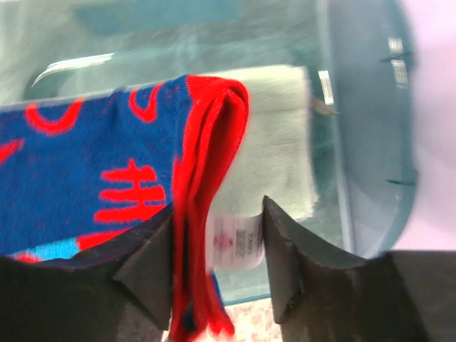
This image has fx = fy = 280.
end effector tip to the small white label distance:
2.6 cm
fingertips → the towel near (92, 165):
11.1 cm
